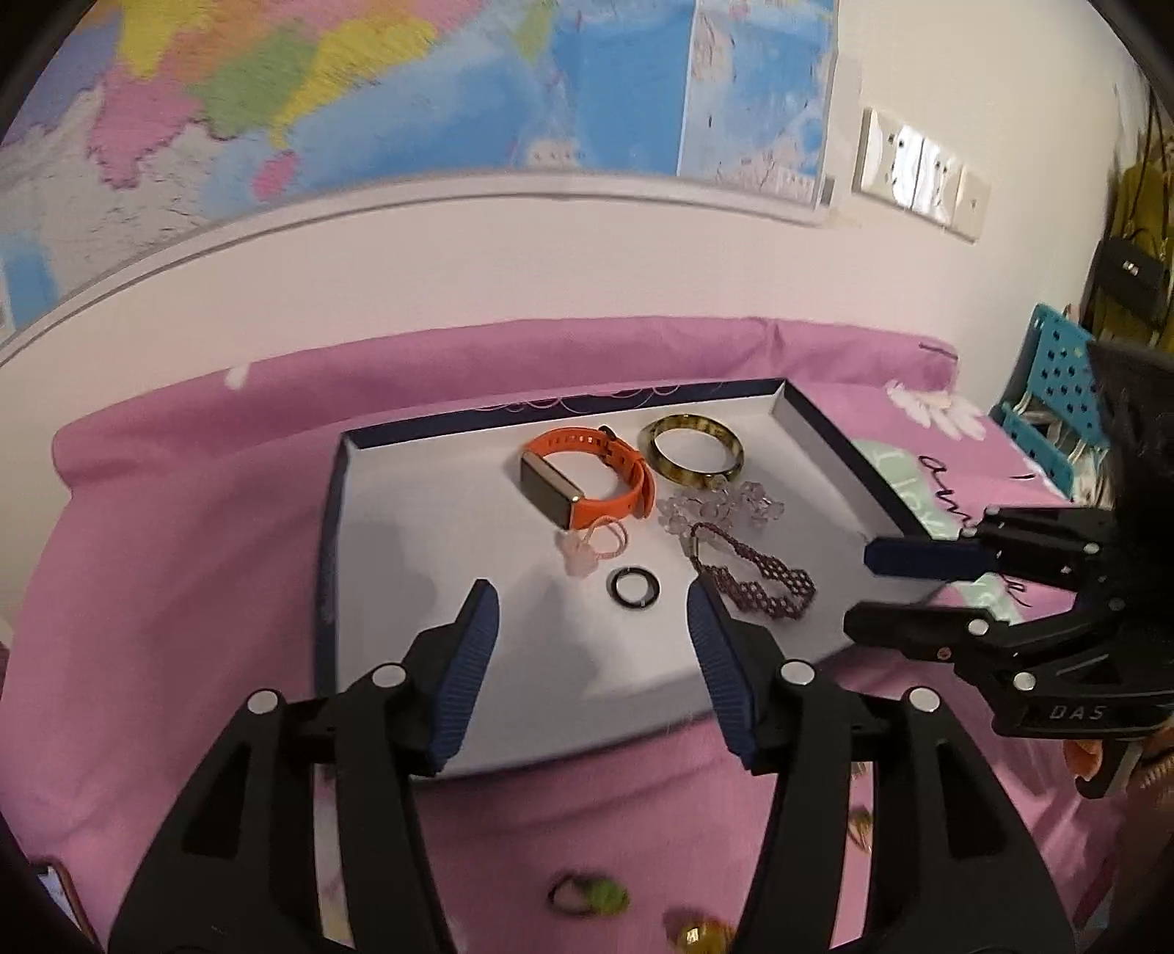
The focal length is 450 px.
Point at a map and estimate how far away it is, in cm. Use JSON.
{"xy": [715, 100], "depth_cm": 23.0}
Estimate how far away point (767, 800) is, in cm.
13.1
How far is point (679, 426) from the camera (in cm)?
29.2
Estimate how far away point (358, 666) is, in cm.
15.8
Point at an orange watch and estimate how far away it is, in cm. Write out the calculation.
Location: (548, 488)
Opposite edges: (520, 478), (654, 478)
Apparent size = 654 - 520 = 134 px
Actual size ≈ 6.9 cm
Distance from the camera = focal length * actual size / apparent size = 450 * 6.9 / 134 = 23.2 cm
